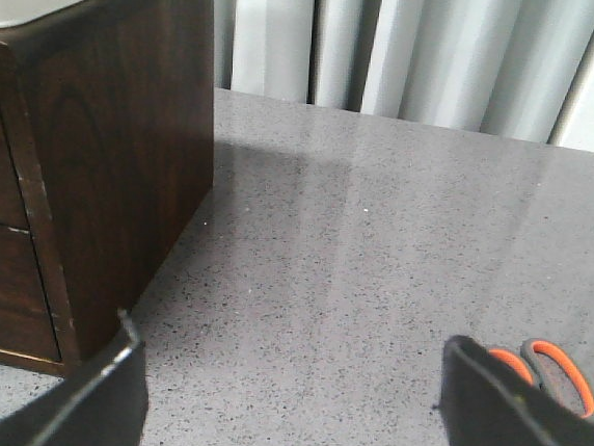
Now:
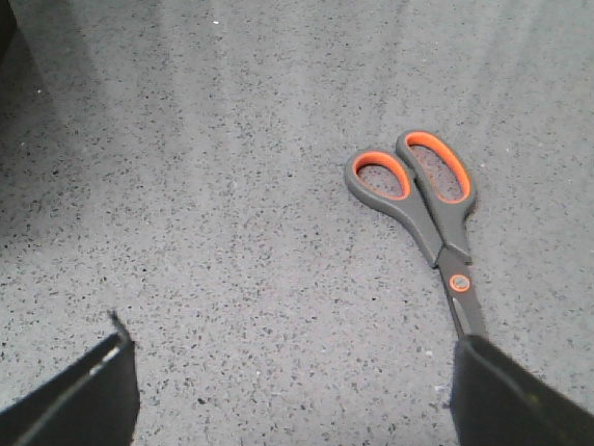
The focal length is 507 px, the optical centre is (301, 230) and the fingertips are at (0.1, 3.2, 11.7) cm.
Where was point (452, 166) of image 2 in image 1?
[575, 381]
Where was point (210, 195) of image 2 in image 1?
[347, 354]
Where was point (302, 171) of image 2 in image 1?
[431, 351]
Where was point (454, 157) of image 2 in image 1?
[578, 373]
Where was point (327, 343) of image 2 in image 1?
out of view
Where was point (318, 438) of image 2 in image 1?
out of view
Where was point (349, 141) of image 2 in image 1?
[476, 335]
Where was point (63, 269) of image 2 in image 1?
[219, 389]
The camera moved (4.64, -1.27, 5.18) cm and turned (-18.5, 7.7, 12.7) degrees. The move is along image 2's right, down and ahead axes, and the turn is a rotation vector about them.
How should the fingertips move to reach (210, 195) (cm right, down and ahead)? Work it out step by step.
Match in image 1: (347, 354)
Lens distortion: small
Without the rotation = (347, 354) rotated by (18.5, -7.7, -12.7) degrees = (286, 183)
Parallax in x = 286 - 210 = 76 px
Pixels from centre = 286 - 301 = -15 px
Depth = (focal length · move right - pixels from centre · move ahead) / parallax = (507 · 4.64 - (-15) · 5.18) / 76 = (2352.48 - (-77.7)) / 76 = 2430.18 / 76 = 32.0 cm
Right of the camera = (x - centre x) · depth / focal length = (210 - 301) · 32.0 / 507 = -5.7 cm
Down from the camera = (y - centre y) · depth / focal length = (195 - 230) · 32.0 / 507 = -2.2 cm
Offset = (right, down, depth) - fingertips = (-5.7, -2.2, 32.0) - (0.1, 3.2, 11.7) = (-5.8, -5.4, 20.3) cm
Is that point where the fingertips would close? no
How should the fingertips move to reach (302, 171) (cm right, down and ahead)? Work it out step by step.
Match in image 1: (431, 351)
Lens distortion: small
Without the rotation = (431, 351) rotated by (18.5, -7.7, -12.7) degrees = (363, 162)
Parallax in x = 363 - 302 = 61 px
Pixels from centre = 363 - 301 = 62 px
Depth = (focal length · move right - pixels from centre · move ahead) / parallax = (507 · 4.64 - 62 · 5.18) / 61 = (2352.48 - 321.16) / 61 = 2031.32 / 61 = 33.3 cm
Right of the camera = (x - centre x) · depth / focal length = (302 - 301) · 33.3 / 507 = 0.1 cm
Down from the camera = (y - centre y) · depth / focal length = (171 - 230) · 33.3 / 507 = -3.9 cm
Offset = (right, down, depth) - fingertips = (0.1, -3.9, 33.3) - (0.1, 3.2, 11.7) = (0.0, -7.1, 21.6) cm
Is that point where the fingertips would close? no
